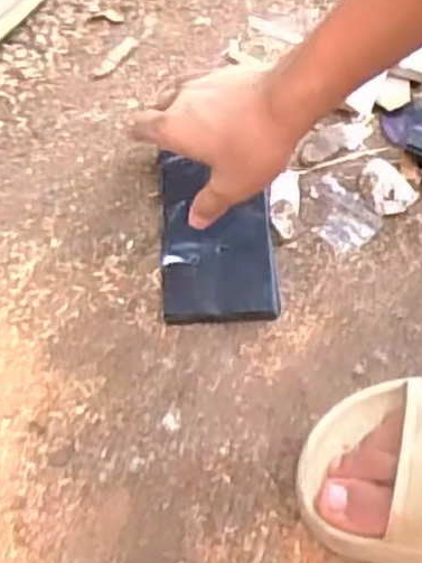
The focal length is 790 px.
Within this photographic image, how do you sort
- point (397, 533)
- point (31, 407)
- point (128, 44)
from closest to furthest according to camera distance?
1. point (397, 533)
2. point (31, 407)
3. point (128, 44)

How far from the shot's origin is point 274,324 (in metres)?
0.551

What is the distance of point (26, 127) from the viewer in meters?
0.644

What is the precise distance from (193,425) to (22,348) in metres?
0.125

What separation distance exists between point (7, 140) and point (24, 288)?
13.7 cm

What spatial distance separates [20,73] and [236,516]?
1.321 ft

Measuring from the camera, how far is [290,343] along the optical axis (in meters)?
0.540

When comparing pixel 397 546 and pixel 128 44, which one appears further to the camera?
pixel 128 44

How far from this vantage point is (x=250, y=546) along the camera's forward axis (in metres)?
0.460

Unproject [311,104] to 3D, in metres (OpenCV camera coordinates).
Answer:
(0.057, -0.099, 0.438)

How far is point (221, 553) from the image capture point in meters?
0.462

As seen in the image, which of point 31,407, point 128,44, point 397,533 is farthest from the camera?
point 128,44

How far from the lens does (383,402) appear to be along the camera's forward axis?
0.475 meters

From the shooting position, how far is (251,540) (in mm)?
462

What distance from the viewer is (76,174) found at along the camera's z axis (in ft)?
2.033

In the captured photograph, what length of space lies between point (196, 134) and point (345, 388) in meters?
0.190

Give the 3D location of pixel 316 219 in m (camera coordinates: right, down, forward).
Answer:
(0.081, -0.047, 0.599)

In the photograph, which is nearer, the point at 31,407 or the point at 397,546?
the point at 397,546

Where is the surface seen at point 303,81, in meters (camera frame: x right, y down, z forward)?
(0.051, -0.110, 0.428)

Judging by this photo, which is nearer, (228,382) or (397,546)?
(397,546)

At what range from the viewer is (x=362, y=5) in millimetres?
393

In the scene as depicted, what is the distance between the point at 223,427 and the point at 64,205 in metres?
0.214

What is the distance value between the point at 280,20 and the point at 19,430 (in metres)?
0.421
